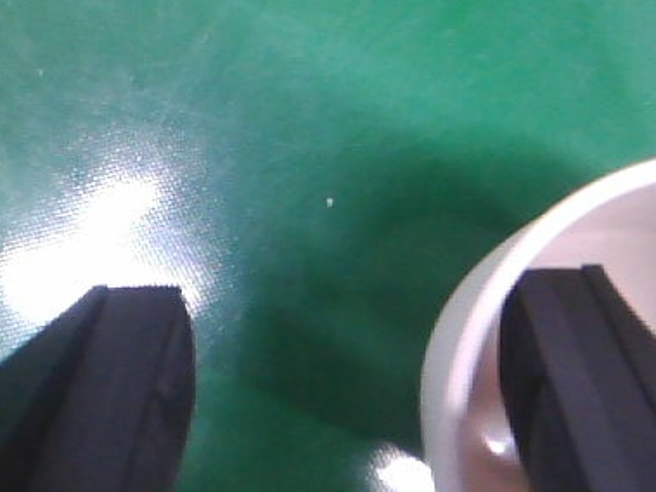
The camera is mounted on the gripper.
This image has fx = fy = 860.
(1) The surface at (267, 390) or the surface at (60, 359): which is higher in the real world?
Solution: surface at (60, 359)
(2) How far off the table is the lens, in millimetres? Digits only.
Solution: 215
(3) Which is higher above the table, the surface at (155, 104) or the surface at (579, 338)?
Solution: surface at (579, 338)
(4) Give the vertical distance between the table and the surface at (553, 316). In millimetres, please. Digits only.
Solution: 112
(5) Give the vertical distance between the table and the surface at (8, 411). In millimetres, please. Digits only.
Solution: 128
